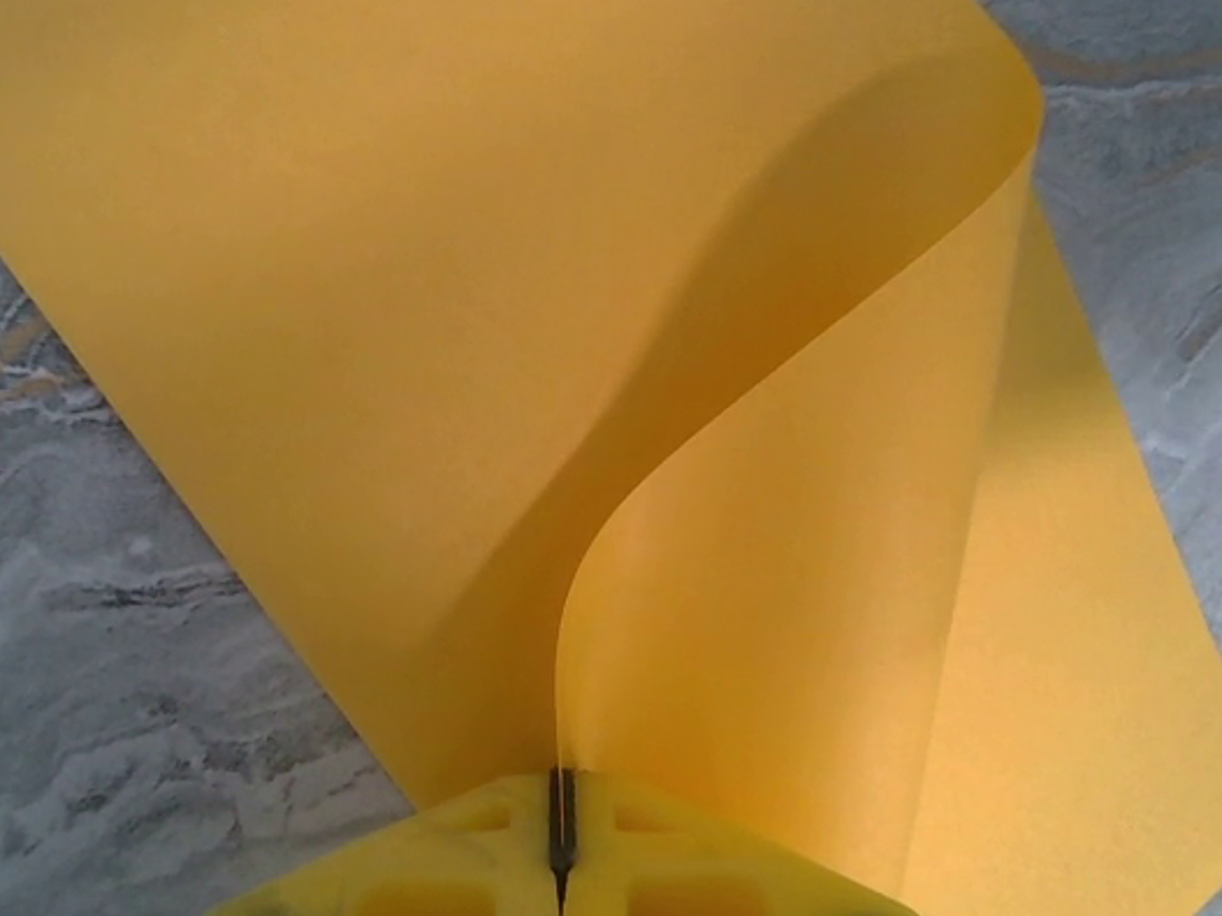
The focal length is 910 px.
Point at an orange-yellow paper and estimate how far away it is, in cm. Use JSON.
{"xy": [548, 288], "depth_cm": 8.8}
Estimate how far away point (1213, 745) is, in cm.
12.2
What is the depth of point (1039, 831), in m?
0.114
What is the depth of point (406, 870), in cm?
6.9
